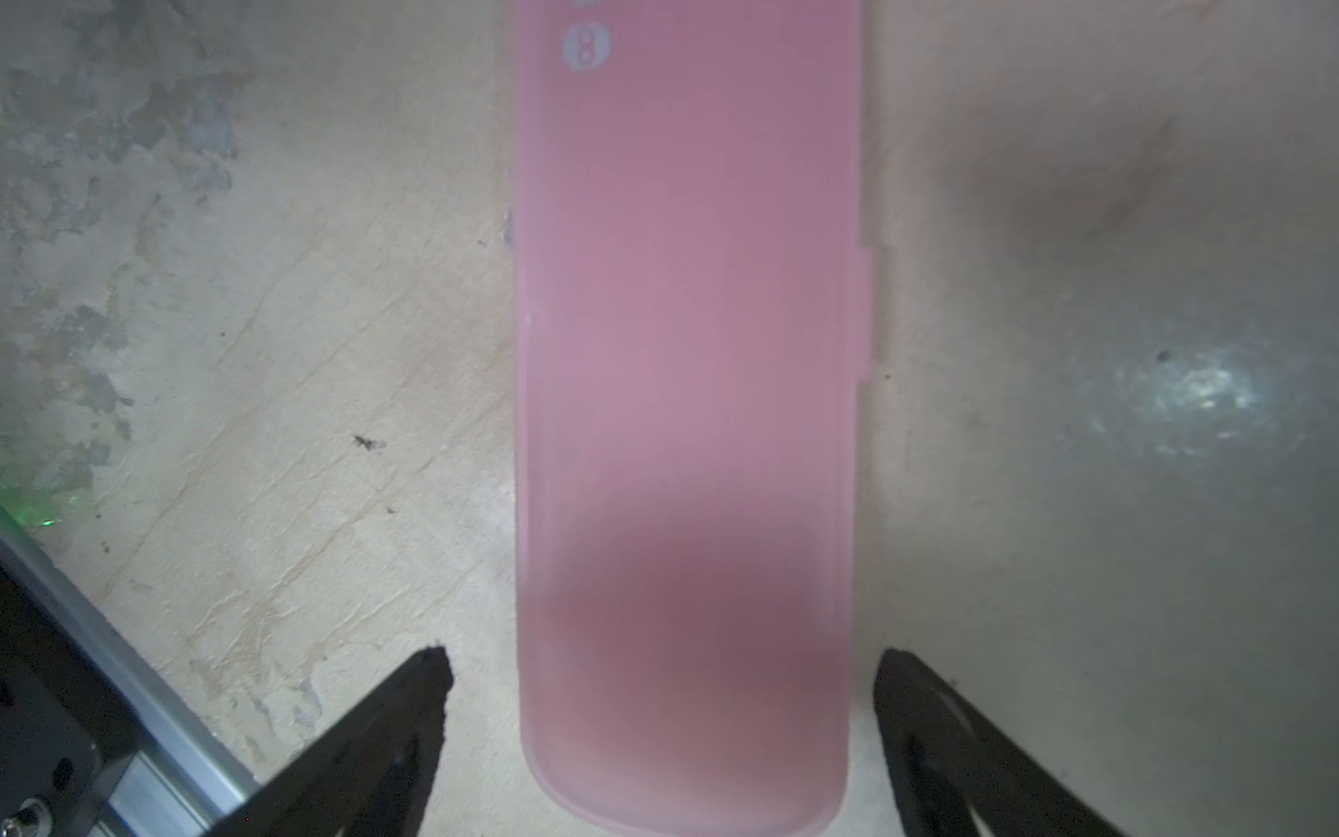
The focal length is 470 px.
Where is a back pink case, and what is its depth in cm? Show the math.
Pixel: (694, 259)
Edges: (516, 419), (855, 416)
Size in pixels = sqrt((855 - 516)**2 + (419 - 416)**2) = 339 px
Actual size ~ 8.6 cm
Distance = focal length * actual size / size in pixels = 470 * 8.6 / 339 = 11.9 cm
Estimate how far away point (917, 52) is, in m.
0.109
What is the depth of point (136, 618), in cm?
15.4
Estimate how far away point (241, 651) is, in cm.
14.6
